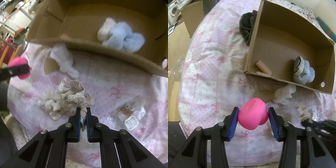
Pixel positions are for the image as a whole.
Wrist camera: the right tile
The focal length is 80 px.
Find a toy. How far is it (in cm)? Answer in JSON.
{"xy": [253, 114], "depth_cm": 8.9}
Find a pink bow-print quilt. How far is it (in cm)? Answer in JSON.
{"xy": [205, 72], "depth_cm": 17.0}
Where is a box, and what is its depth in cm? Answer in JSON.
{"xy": [288, 38], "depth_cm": 21.8}
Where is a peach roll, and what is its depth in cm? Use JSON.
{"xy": [263, 67], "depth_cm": 20.6}
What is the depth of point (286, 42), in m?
0.219
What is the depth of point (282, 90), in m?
0.163
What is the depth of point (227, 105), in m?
0.169
